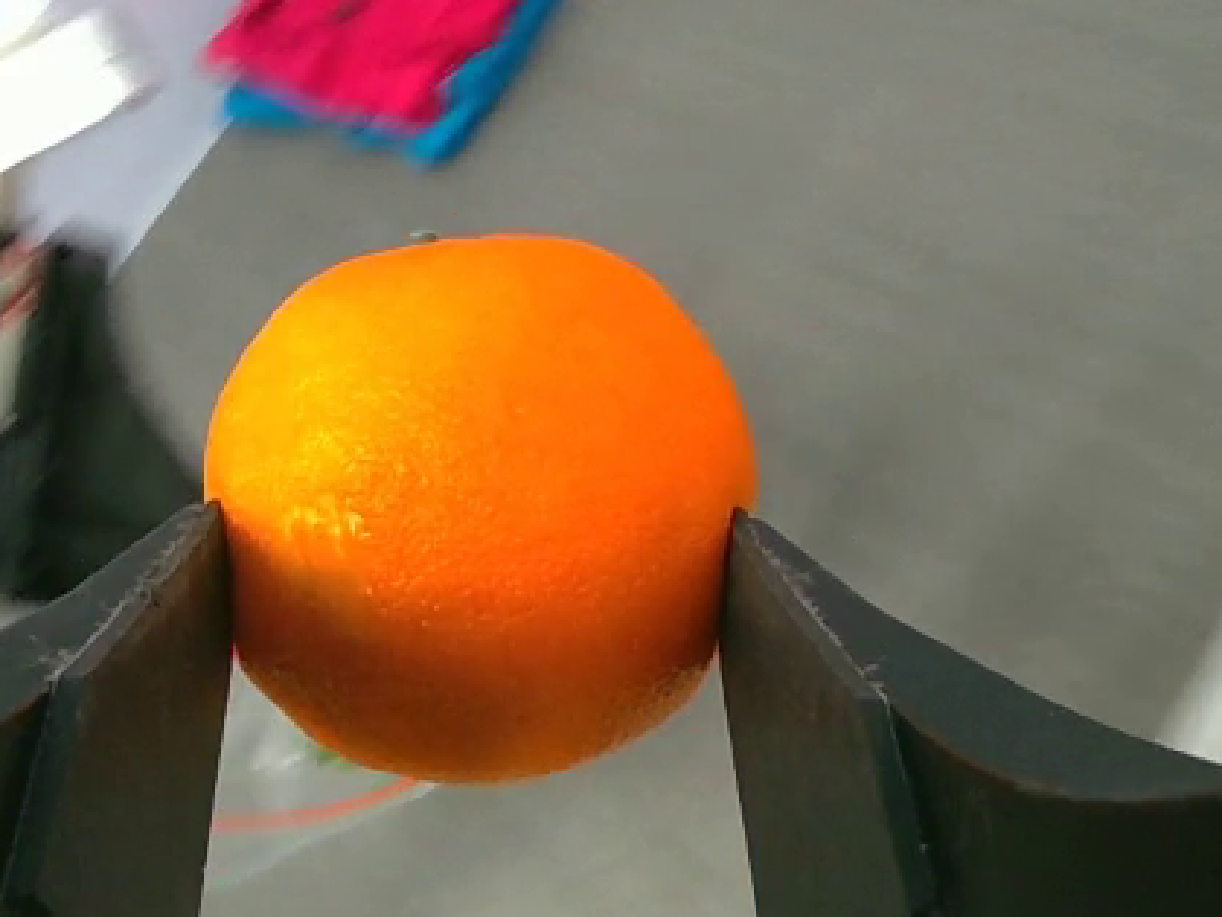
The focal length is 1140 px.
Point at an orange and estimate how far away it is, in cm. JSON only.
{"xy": [481, 496], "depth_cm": 12.3}
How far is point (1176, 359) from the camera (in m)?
0.412
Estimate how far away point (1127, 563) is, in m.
0.395
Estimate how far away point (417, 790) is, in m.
0.503
